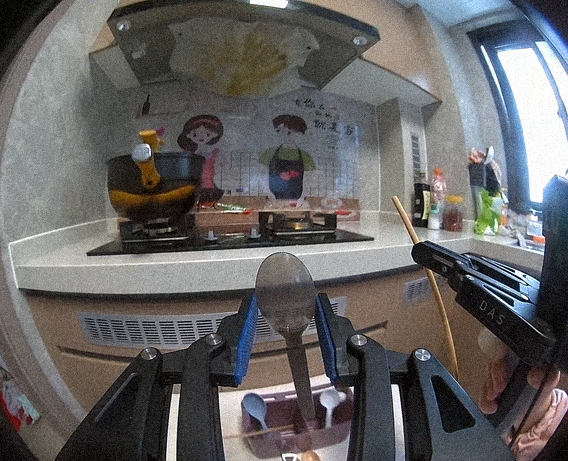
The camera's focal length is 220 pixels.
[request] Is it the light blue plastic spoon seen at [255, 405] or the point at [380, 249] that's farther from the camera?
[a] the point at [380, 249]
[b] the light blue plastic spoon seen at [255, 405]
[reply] [a] the point at [380, 249]
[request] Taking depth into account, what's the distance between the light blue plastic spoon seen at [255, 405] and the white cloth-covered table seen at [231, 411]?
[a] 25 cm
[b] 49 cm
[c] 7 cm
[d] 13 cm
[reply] [d] 13 cm
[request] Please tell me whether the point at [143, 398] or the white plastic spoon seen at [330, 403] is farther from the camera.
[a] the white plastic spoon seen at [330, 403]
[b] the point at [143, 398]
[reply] [a] the white plastic spoon seen at [330, 403]
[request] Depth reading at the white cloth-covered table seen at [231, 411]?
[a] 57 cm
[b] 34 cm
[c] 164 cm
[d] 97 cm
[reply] [b] 34 cm
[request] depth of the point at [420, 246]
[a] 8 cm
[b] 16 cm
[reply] [b] 16 cm
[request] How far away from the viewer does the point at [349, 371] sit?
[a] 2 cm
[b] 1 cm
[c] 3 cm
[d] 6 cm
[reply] [d] 6 cm
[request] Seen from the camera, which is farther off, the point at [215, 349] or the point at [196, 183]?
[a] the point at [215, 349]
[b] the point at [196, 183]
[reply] [b] the point at [196, 183]
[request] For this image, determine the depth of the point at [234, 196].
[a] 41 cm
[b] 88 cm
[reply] [b] 88 cm
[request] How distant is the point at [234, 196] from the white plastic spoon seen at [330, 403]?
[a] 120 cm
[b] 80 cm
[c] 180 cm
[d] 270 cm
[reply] [b] 80 cm
